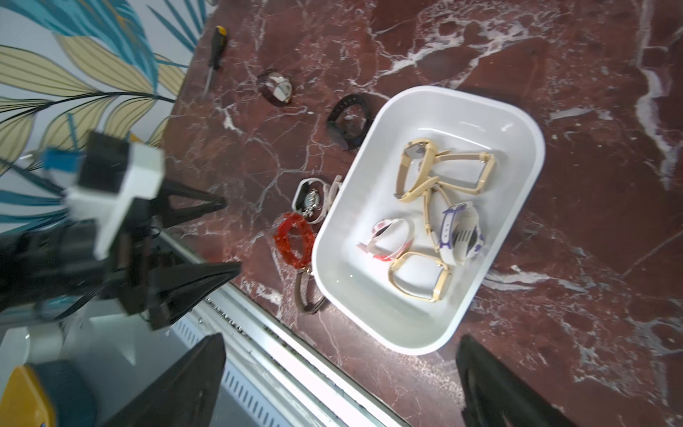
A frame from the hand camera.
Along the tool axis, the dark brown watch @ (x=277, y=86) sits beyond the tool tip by 40.1 cm.
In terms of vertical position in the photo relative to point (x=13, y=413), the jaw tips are further up.
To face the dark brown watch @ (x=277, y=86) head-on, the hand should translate 10.5 cm to the left and 8.1 cm up.
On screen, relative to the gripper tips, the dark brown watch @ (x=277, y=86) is higher.
